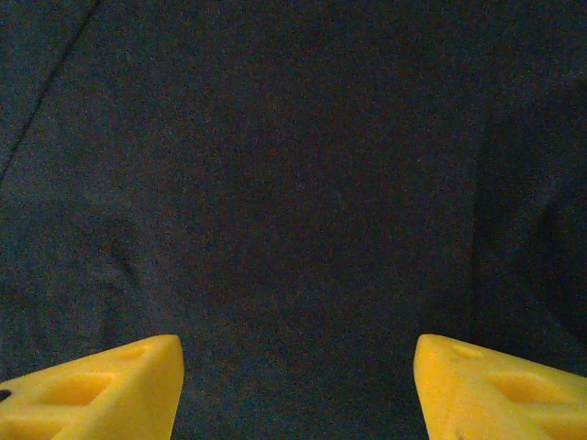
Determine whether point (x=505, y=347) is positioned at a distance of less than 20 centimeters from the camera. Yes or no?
yes
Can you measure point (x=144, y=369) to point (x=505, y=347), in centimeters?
9.3
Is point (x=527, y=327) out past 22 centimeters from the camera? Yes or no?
no
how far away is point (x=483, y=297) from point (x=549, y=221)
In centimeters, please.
2.5
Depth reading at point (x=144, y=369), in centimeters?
7.3
